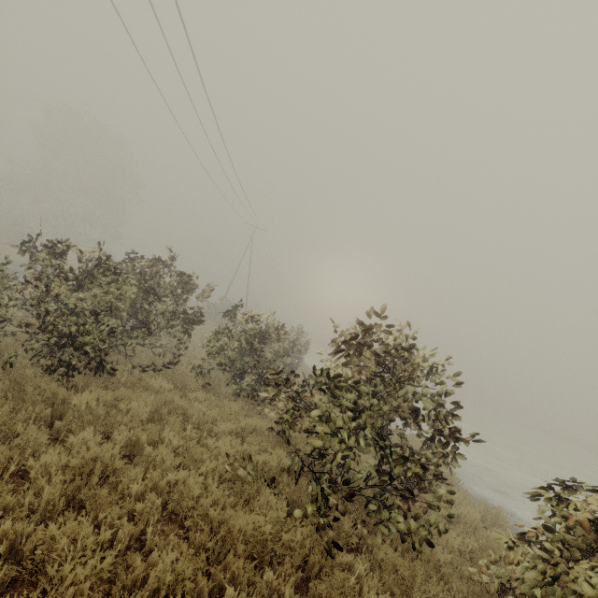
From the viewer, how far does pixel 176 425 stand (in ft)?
19.6

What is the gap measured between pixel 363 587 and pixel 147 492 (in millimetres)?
3219

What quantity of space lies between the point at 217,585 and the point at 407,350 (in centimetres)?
397

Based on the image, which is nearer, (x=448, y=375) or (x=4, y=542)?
(x=4, y=542)

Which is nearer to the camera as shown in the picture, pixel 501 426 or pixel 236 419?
pixel 236 419

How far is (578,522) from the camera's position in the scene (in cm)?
322

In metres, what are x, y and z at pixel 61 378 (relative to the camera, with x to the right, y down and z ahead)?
(-4.64, 1.56, 5.84)

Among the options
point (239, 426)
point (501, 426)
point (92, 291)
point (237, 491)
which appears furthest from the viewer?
point (501, 426)

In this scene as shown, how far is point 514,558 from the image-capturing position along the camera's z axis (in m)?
4.14

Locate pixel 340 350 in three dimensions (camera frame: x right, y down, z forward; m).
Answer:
(0.65, 0.81, 4.69)

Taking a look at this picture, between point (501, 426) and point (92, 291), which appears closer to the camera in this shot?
point (92, 291)

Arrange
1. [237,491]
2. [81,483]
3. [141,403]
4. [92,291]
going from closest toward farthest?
1. [81,483]
2. [237,491]
3. [141,403]
4. [92,291]

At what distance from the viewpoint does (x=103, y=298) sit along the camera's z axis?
6.86m

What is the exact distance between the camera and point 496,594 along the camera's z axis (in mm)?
4590

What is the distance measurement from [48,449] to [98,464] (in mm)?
811

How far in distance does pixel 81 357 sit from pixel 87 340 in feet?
1.59

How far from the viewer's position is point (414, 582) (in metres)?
4.09

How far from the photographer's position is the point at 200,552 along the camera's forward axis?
3854 mm

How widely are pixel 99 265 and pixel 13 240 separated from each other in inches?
1339

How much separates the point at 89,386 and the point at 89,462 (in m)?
2.43

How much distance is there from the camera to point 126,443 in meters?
5.36

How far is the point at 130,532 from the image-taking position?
367 cm
